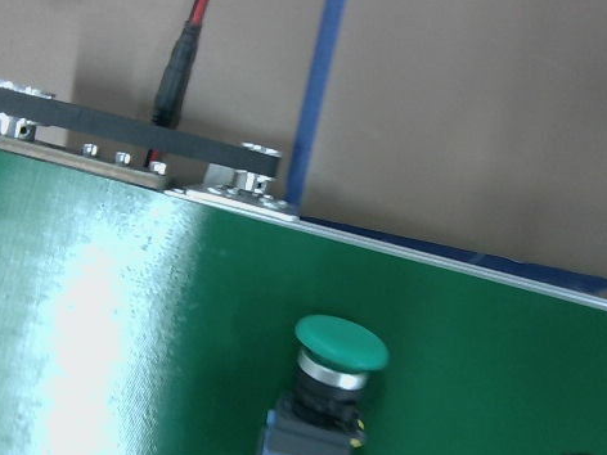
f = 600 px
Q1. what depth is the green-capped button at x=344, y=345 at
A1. 24.5 cm.

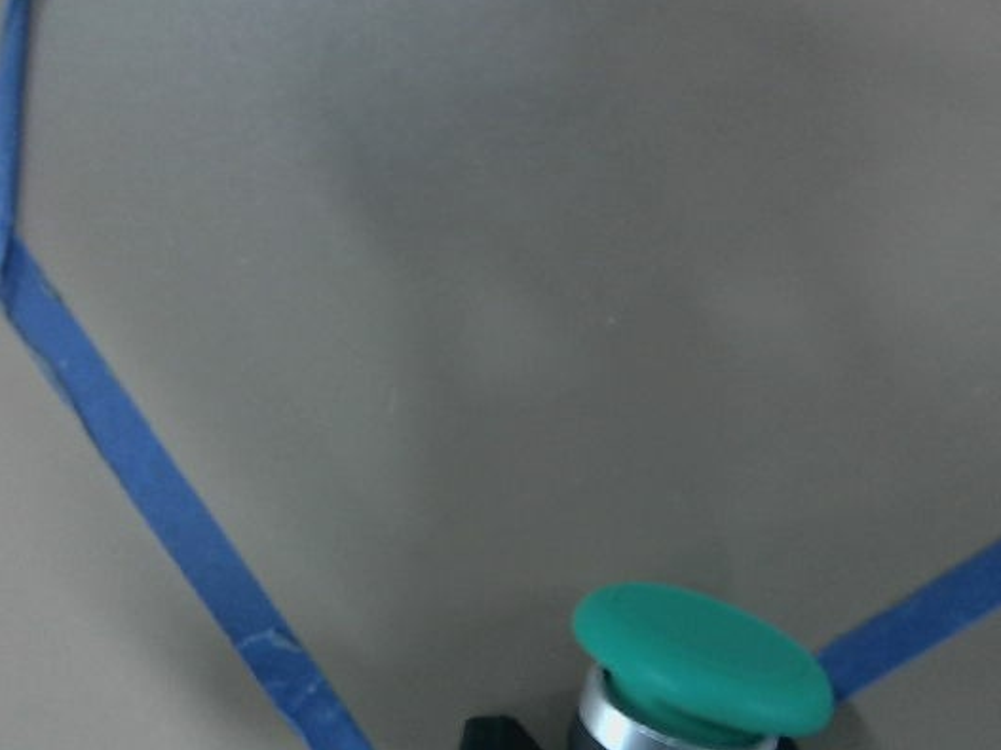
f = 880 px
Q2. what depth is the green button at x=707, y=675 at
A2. 12.3 cm.

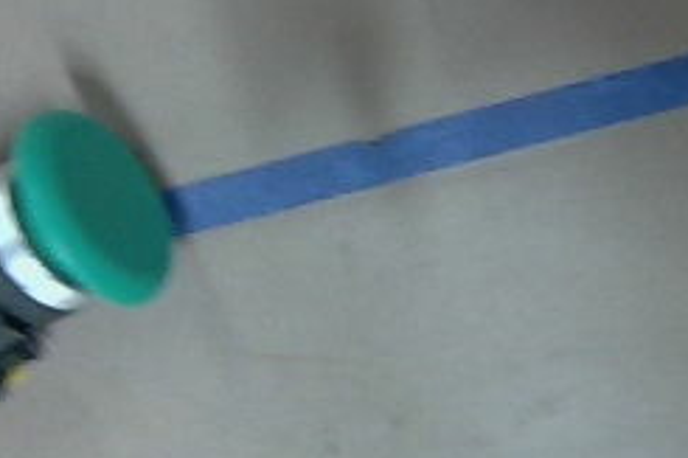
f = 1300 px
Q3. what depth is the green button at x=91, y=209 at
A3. 24.8 cm.

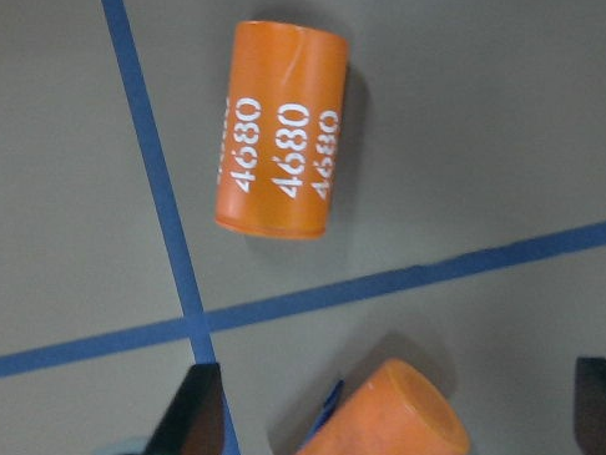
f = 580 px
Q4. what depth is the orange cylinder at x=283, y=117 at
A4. 22.0 cm.

